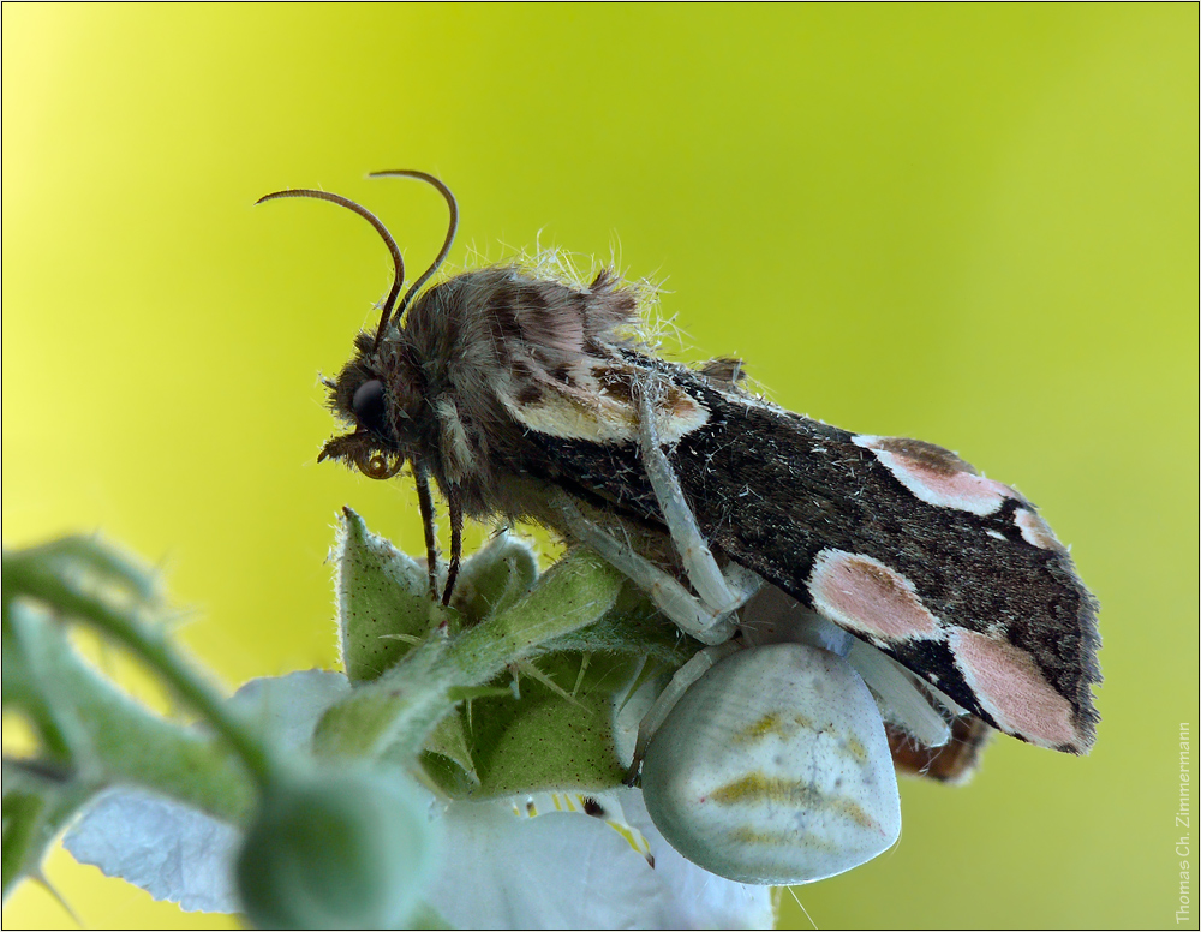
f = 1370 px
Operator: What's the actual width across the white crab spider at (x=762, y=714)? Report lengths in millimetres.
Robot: The real width of the white crab spider at (x=762, y=714) is roughly 7 millimetres.
